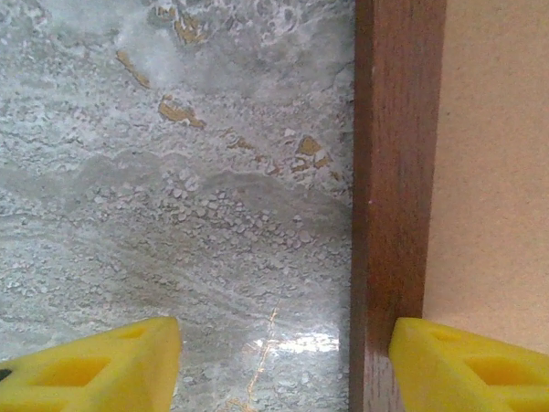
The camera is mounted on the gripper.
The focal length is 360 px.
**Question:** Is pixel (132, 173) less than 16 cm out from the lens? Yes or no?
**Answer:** yes

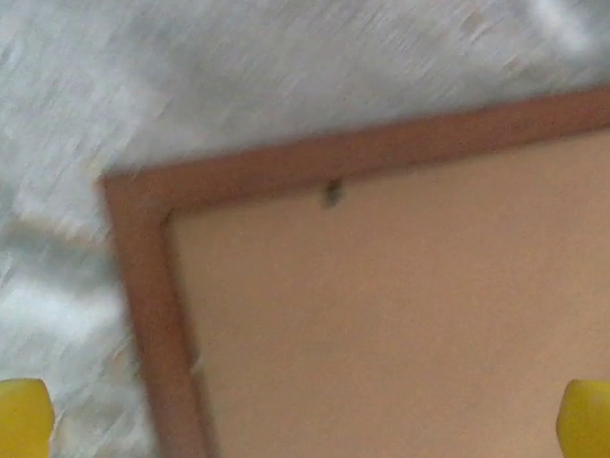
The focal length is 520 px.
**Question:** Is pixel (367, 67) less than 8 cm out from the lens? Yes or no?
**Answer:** no

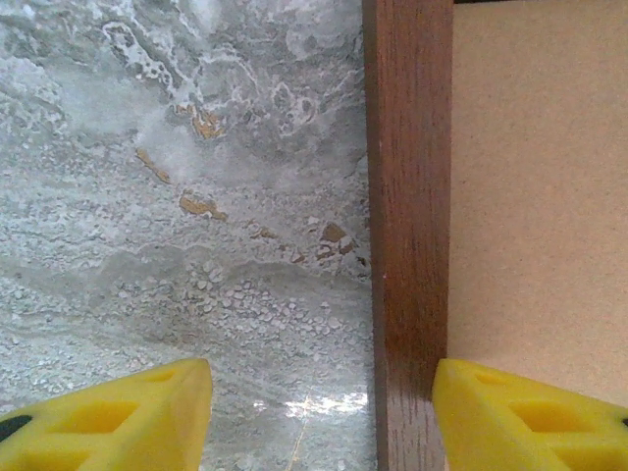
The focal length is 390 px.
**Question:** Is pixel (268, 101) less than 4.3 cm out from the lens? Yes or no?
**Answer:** no

